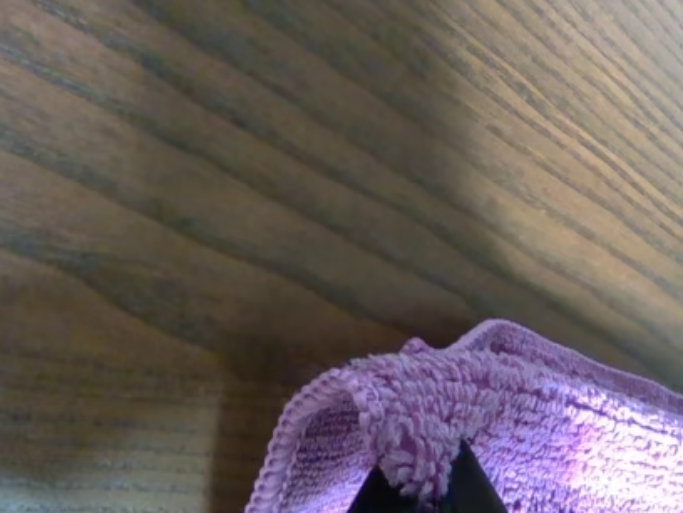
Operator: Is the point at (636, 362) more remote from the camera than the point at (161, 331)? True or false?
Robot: True
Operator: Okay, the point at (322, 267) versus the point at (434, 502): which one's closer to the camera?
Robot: point at (434, 502)
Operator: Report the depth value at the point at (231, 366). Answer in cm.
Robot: 11.8
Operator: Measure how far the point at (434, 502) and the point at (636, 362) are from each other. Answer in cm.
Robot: 15.8
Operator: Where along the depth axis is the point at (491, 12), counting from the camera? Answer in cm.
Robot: 14.4
